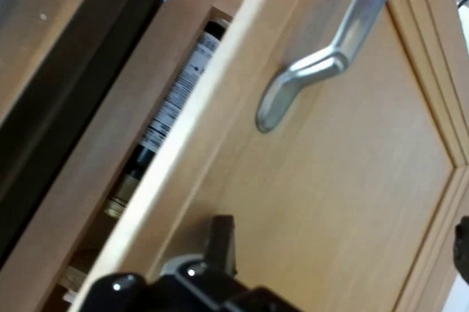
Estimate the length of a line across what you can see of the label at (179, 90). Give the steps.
Physical size ≈ 14.0 cm
Opposite edges: (147, 148), (211, 35)
Size in pixels = √((211 − 147)² + (148 − 35)²) = 130 px
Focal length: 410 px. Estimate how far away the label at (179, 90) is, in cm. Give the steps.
Depth = focal length × physical size / size in pixels = 410 × 14.0 / 130 = 44.2 cm
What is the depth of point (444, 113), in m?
0.332
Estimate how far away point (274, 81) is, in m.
0.175
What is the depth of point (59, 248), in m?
0.371
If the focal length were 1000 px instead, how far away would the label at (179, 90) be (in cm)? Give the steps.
Depth = focal length × physical size / size in pixels = 1000 × 14.0 / 130 = 107.7 cm
